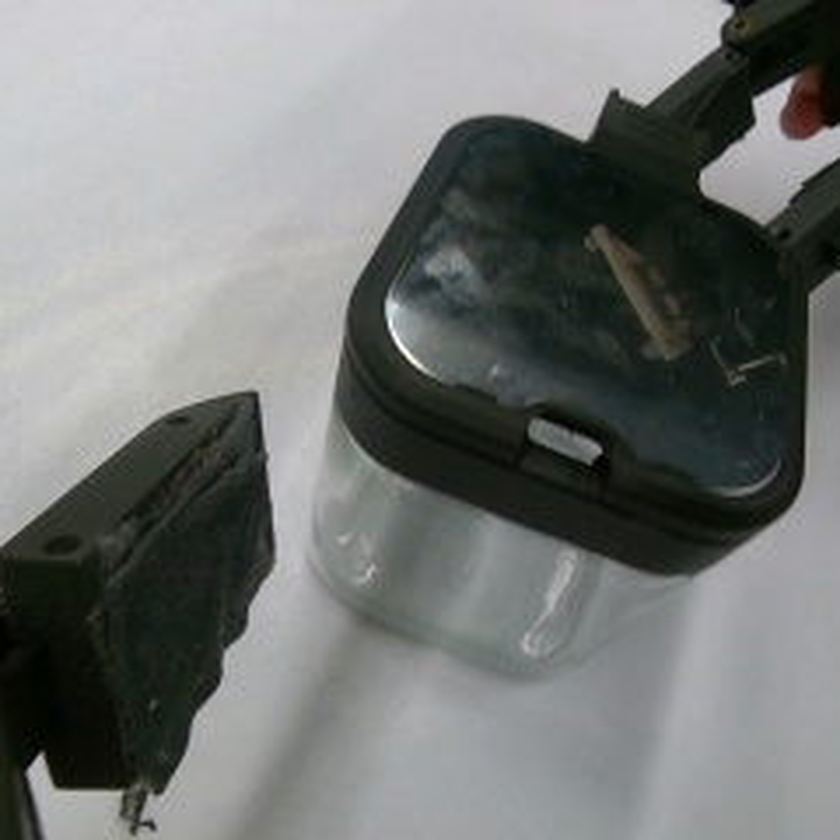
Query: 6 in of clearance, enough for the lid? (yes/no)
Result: yes
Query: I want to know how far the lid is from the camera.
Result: 4.5 in
